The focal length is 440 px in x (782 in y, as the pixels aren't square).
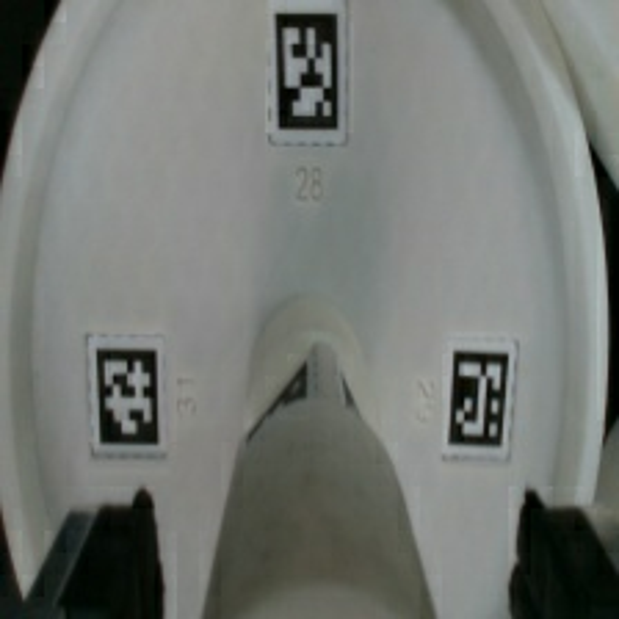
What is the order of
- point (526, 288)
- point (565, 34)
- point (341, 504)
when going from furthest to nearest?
point (526, 288) → point (565, 34) → point (341, 504)

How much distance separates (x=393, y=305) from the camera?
15.5cm

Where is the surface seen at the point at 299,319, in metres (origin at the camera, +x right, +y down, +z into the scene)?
(-0.005, 0.003, 0.148)

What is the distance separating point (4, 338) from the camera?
13.6cm

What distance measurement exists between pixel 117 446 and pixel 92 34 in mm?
78

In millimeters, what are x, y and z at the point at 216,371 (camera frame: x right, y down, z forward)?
(-34, 13, 154)

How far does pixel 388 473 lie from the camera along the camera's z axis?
76mm

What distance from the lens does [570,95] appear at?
137 mm

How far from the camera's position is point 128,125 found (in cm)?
14.2

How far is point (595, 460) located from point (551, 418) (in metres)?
0.02

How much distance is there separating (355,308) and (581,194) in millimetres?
76

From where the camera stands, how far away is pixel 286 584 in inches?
2.43

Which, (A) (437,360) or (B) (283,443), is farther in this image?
(A) (437,360)

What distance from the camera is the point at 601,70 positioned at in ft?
0.45

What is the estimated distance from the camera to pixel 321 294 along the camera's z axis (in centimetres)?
15.3

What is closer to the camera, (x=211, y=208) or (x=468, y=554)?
(x=211, y=208)

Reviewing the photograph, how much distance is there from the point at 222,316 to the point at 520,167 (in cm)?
10.7

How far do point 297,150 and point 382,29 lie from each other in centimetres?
3.6

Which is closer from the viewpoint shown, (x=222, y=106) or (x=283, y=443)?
(x=283, y=443)

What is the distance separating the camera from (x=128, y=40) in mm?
138

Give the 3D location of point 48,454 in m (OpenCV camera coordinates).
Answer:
(-0.092, 0.029, 0.153)

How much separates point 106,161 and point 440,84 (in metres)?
0.11

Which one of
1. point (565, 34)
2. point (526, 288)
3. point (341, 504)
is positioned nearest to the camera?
point (341, 504)
